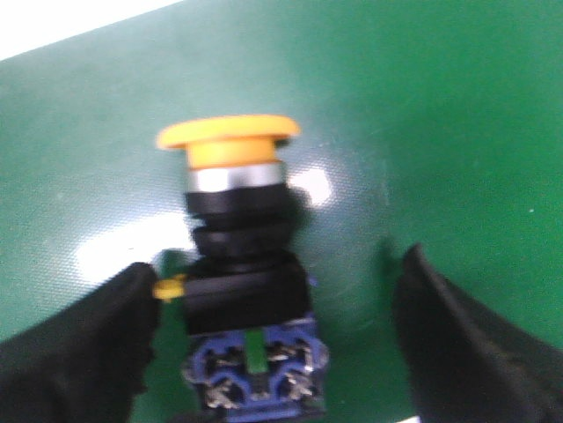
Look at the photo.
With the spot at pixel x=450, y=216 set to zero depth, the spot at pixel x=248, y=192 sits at -0.030 m.
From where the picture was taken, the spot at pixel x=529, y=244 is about 0.147 m away.
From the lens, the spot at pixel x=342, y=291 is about 0.143 m away.
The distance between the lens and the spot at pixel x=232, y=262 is 0.116 m.
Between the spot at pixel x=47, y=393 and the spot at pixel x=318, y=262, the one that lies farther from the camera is the spot at pixel x=318, y=262.
